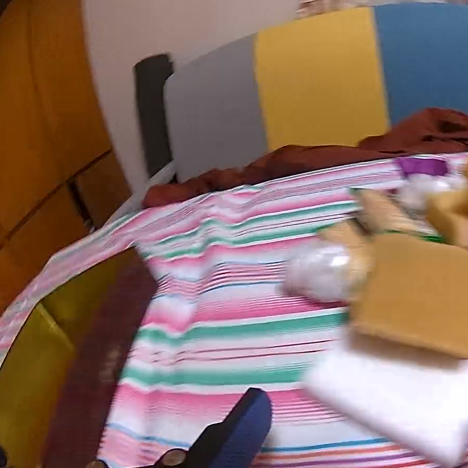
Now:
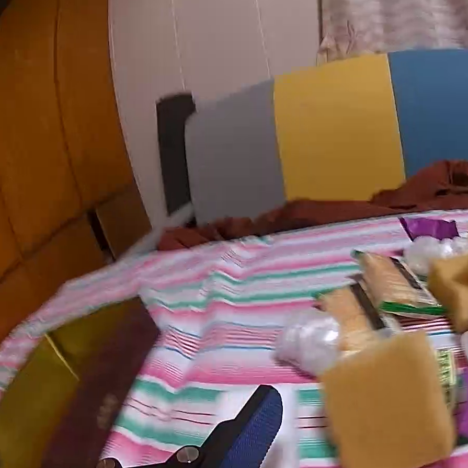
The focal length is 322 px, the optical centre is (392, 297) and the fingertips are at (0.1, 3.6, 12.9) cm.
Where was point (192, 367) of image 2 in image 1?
[195, 310]
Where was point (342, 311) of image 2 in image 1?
[345, 241]
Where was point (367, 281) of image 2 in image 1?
[366, 214]
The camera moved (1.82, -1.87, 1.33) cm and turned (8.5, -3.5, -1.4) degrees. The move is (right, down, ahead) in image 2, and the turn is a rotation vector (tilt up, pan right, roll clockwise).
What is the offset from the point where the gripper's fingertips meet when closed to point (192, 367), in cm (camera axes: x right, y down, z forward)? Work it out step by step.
In image 1: (195, 310)
Lens distortion: too large to triangulate
Depth ≈ 24.7 cm
Right of the camera ≈ -18.2 cm
Down from the camera ≈ 6.3 cm
Offset = (right, down, depth) - fingertips = (-18.2, 6.3, 24.7) - (0.1, 3.6, 12.9) = (-18.3, 2.7, 11.8) cm
Between the fingers? no
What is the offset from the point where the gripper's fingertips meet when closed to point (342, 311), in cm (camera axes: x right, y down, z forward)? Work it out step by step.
In image 1: (345, 241)
Lens distortion: small
Corrected for the turn = (345, 241) rotated by (-8.5, 3.5, 1.4) degrees = (366, 289)
Disparity in x = 366 - 342 = 24 px
Pixels from centre = 366 - 392 = -26 px
Depth = (focal length · move right - pixels from centre · move ahead) / disparity = (322 · 1.82 - (-26) · 1.33) / 24 = (586.04 - (-34.58)) / 24 = 620.62 / 24 = 25.9 cm
Right of the camera = (x - centre x) · depth / focal length = (342 - 392) · 25.9 / 322 = -4.0 cm
Down from the camera = (y - centre y) · depth / focal length = (311 - 297) · 25.9 / 322 = 1.1 cm
Offset = (right, down, depth) - fingertips = (-4.0, 1.1, 25.9) - (0.1, 3.6, 12.9) = (-4.1, -2.5, 13.0) cm
Between the fingers? no
